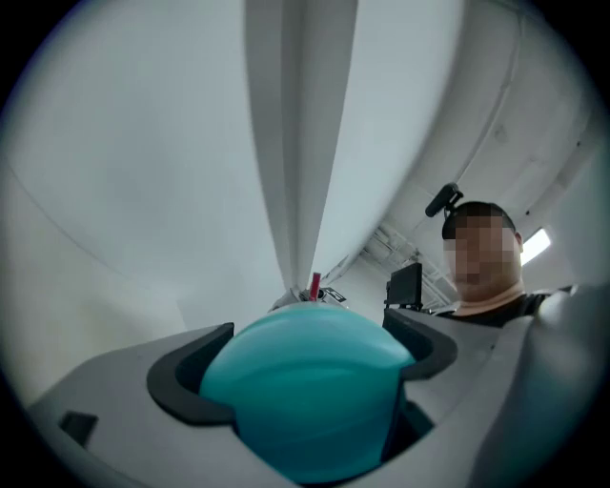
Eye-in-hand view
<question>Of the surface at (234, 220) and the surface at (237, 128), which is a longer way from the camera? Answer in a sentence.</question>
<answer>The surface at (234, 220), it's more distant.</answer>
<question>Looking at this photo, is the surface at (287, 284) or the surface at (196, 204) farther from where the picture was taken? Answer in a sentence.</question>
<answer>The surface at (287, 284) is further.</answer>
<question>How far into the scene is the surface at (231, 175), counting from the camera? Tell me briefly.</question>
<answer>Estimated at 36.7 centimeters.</answer>
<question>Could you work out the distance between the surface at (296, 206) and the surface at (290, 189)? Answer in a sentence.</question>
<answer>The distance is about 12.1 centimeters.</answer>
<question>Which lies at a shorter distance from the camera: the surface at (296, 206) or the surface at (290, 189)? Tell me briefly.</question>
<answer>The surface at (290, 189), I think.</answer>
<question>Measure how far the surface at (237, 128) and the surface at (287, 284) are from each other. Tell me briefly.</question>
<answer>Just about 139.7 centimeters.</answer>
